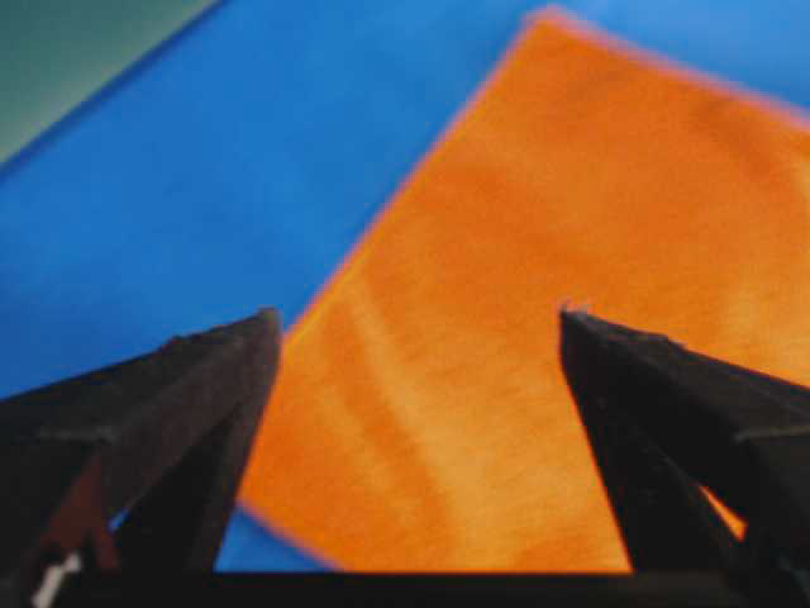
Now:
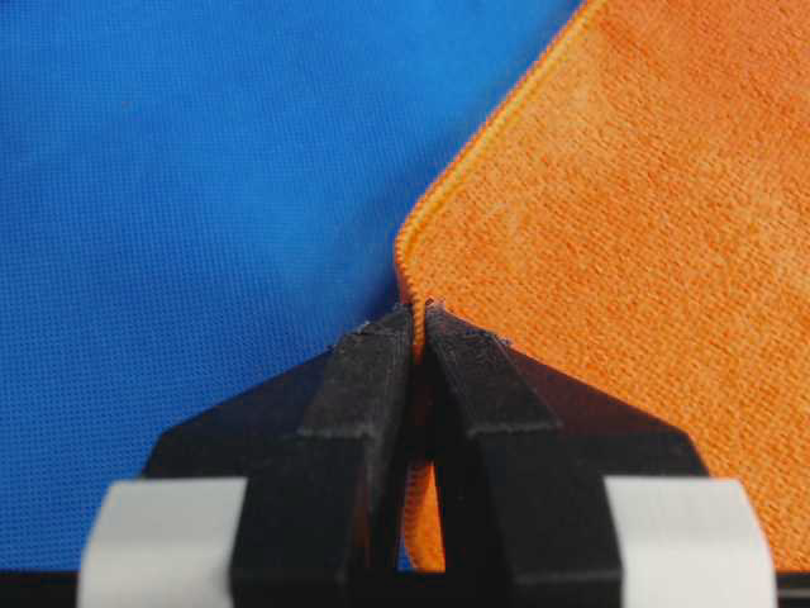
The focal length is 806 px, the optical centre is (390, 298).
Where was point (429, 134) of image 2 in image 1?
[294, 268]
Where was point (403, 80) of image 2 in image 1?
[276, 233]
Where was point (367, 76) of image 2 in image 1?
[252, 232]
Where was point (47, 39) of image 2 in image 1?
[31, 214]
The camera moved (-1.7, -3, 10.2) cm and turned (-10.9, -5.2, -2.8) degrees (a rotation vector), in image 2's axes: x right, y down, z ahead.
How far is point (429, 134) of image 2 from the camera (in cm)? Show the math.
Same point in image 1: (294, 268)
Lens distortion: small
Corrected for the turn = (294, 268) rotated by (10.9, 5.2, 2.8) degrees = (372, 109)
Shift in x = 372 − 429 = -57 px
Pixels from centre = 372 − 390 = -18 px
Depth = (focal length × move right − pixels from centre × move ahead) ÷ shift = (806 × (-1.7) − (-18) × 10.2) ÷ (-57) = (-1370.2 − (-183.6)) ÷ (-57) = -1186.6 ÷ (-57) = 20.8 cm
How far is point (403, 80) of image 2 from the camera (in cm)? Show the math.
Same point in image 1: (276, 233)
Lens distortion: small
Corrected for the turn = (276, 233) rotated by (10.9, 5.2, 2.8) degrees = (355, 72)
Shift in x = 355 − 403 = -48 px
Pixels from centre = 355 − 390 = -35 px
Depth = (focal length × move right − pixels from centre × move ahead) ÷ shift = (806 × (-1.7) − (-35) × 10.2) ÷ (-48) = (-1370.2 − (-357)) ÷ (-48) = -1013.2 ÷ (-48) = 21.1 cm
